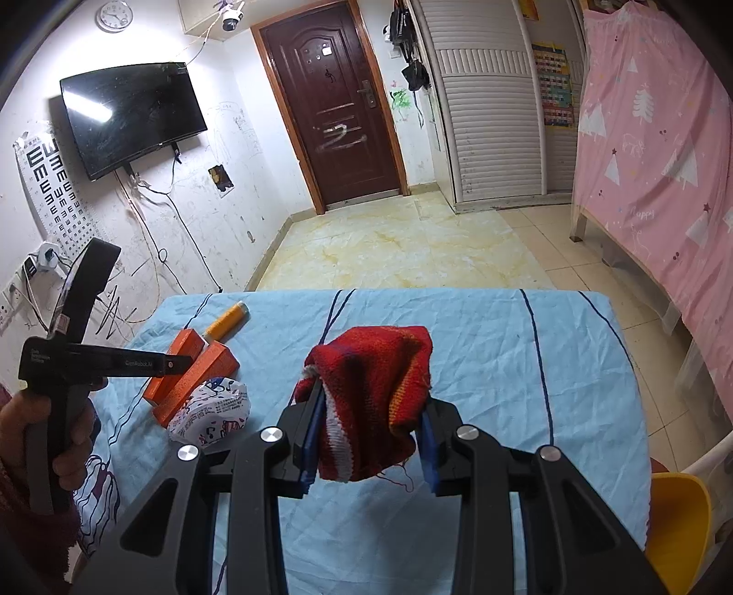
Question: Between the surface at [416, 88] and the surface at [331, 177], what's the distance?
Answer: 1.21 m

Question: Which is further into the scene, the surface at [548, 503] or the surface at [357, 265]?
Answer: The surface at [357, 265]

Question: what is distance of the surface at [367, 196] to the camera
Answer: 2.53 m

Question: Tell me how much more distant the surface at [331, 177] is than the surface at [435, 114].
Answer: 0.86 m

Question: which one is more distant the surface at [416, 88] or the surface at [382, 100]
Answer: The surface at [382, 100]

